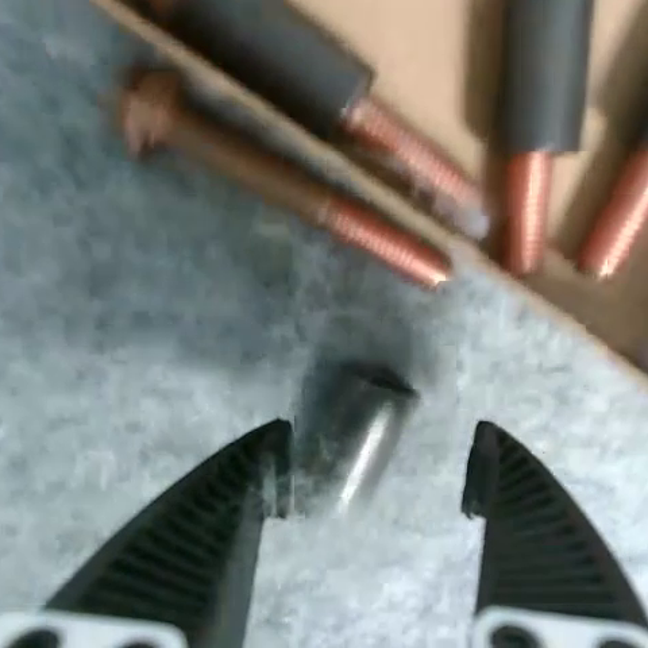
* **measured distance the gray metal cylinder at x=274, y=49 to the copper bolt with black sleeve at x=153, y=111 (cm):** 2.6
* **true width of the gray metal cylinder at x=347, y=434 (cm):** 2.3
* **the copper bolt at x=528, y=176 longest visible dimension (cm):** 2.4
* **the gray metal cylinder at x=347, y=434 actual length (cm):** 3.9
